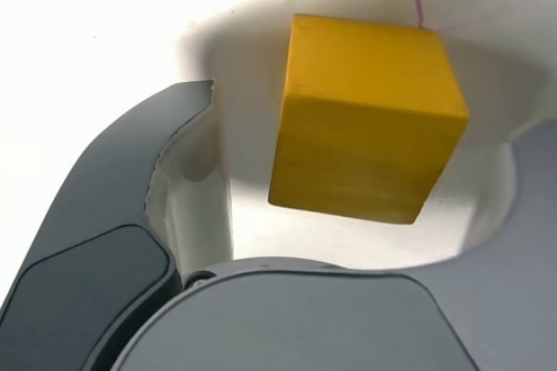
Ignore everything else; how wide is the yellow cube seen at [367, 116], in cm? Reply in plain English.
About 4 centimeters across.
